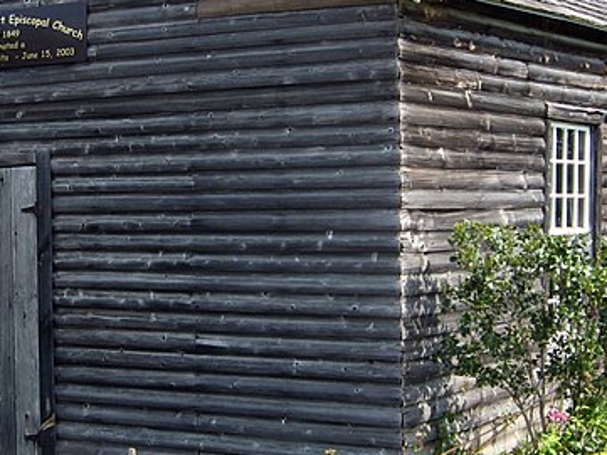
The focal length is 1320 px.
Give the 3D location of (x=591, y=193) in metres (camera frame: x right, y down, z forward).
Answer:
(2.71, -0.32, 12.60)

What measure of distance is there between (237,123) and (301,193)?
77 centimetres

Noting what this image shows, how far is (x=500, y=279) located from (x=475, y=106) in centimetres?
156

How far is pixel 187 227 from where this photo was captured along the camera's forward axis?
33.8 feet

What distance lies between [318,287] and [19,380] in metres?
2.97

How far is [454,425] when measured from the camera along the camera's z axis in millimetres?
10106

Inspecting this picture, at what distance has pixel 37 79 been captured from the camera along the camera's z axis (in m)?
11.0

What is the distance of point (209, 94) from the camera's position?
1018cm

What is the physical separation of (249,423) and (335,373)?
2.76 ft

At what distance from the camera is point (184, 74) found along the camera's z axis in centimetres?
1028

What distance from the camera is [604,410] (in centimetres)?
947

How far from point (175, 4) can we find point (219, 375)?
292 centimetres

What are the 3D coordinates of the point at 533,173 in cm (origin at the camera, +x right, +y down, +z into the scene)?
(197, -47, 1140)

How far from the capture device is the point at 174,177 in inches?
408

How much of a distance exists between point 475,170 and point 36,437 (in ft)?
13.9

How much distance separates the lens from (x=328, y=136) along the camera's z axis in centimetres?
971

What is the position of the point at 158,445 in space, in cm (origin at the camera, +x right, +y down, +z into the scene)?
(-114, 171, 1044)

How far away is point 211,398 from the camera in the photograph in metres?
10.2
